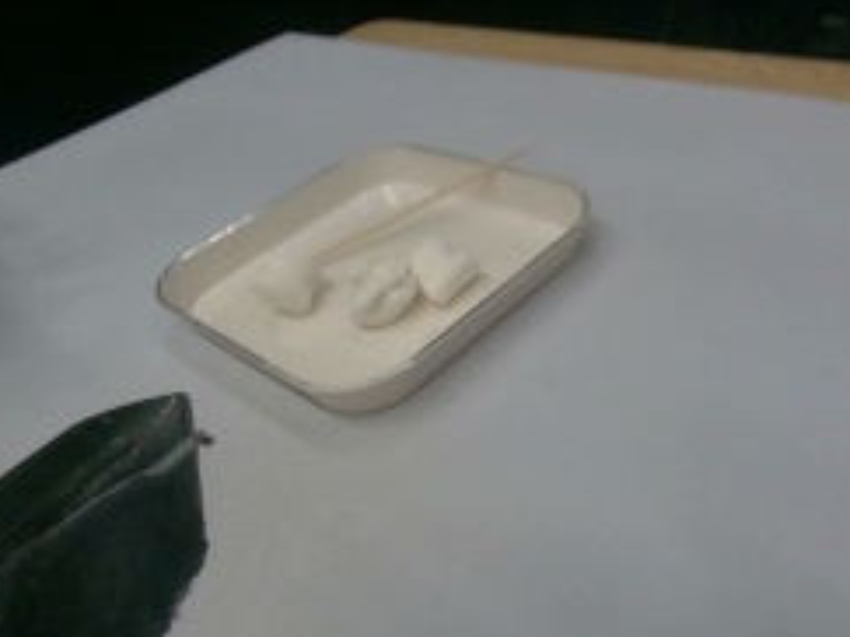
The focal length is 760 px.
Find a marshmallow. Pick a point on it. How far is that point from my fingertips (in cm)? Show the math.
Where the fingertips would meet: pixel (552, 425), depth: about 11.2 cm
Marshmallow: pixel (445, 267), depth: about 30.3 cm
Ahead = object depth - fingertip depth = 30.3 - 11.2 = 19.1 cm
Right of the fingertips: about -2.7 cm
Down from the fingertips: about -5.1 cm
Straight-line distance = sqrt(ahead^2 + right^2 + down^2) = sqrt(19.1^2 + (-2.7)^2 + (-5.1)^2) = 20.0 cm
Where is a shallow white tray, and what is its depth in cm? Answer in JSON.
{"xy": [512, 215], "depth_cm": 35.3}
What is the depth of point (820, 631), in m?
0.18
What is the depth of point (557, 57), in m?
0.55
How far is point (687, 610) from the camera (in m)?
0.19
